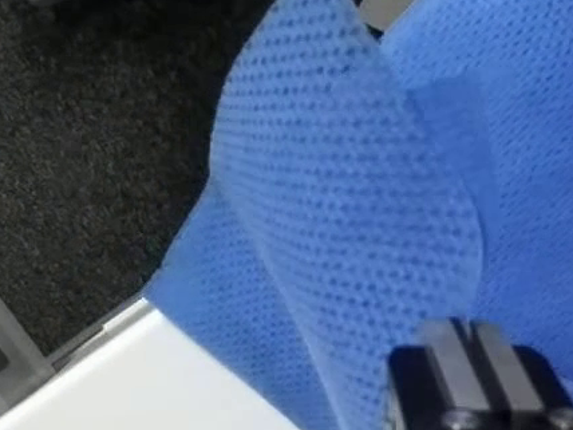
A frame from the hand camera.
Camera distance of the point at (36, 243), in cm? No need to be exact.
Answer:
125 centimeters
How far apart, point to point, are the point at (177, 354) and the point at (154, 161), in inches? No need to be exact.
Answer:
36 inches
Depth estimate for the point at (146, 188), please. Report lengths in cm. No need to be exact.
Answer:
124 centimeters
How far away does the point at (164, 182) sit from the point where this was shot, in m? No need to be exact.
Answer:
1.24 meters
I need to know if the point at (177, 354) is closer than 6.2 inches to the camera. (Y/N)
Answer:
N
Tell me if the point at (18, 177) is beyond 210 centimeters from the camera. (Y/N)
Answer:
N
